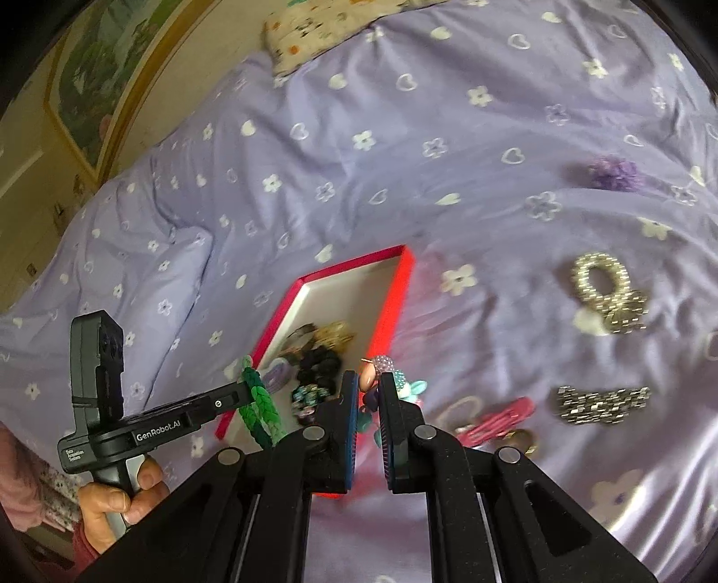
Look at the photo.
The z-distance from the camera to point (530, 126) is 33 cm.
Looking through the camera, point (501, 232) is about 28 cm away.
Of point (500, 197) and point (391, 113), the shallower in depth is point (500, 197).
The image puts point (329, 129) at a depth of 48 cm.
From the viewpoint of this photo, point (162, 238) is 80 cm away.
The image puts point (513, 148) at a depth of 35 cm.
The Euclidean distance from point (530, 126) to point (500, 197) measures 20 cm.
